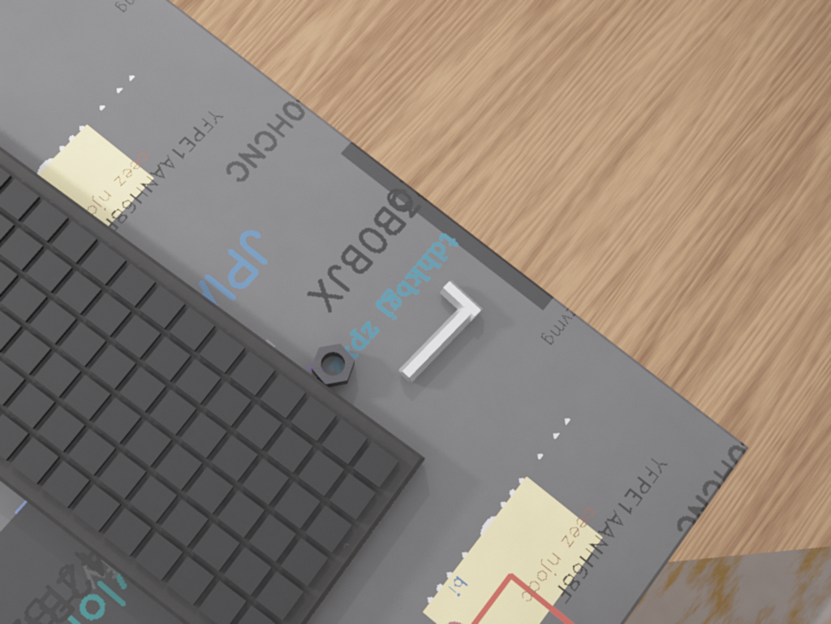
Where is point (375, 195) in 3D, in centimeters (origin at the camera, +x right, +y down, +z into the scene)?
(-2.2, -6.3, 56.7)

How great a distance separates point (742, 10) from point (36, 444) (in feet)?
4.85

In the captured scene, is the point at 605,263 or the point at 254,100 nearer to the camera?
the point at 254,100

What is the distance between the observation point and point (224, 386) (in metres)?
0.52

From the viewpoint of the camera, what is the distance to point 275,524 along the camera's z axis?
503 mm

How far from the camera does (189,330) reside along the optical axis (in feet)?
1.72

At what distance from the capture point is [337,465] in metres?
0.51

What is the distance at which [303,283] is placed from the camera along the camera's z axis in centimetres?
55.2

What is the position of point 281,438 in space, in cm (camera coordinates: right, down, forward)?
(-6.5, 6.2, 51.4)

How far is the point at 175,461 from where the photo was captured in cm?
50.9

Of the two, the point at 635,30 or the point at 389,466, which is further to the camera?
the point at 635,30

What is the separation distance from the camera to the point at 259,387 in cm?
52.0

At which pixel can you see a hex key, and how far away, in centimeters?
(443, 332), 54.1 centimeters

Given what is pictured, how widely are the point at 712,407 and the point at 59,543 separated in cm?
117.1

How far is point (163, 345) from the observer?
0.52 meters

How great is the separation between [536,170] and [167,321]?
3.728ft

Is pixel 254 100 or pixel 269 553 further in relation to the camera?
pixel 254 100

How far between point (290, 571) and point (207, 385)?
99mm
